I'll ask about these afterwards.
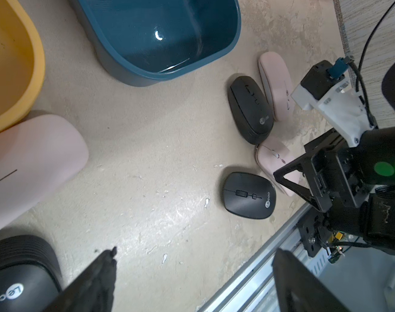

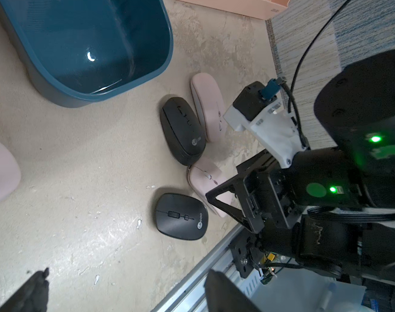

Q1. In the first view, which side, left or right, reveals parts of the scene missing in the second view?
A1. left

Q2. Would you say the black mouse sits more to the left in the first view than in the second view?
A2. no

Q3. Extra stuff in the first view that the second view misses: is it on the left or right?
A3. left

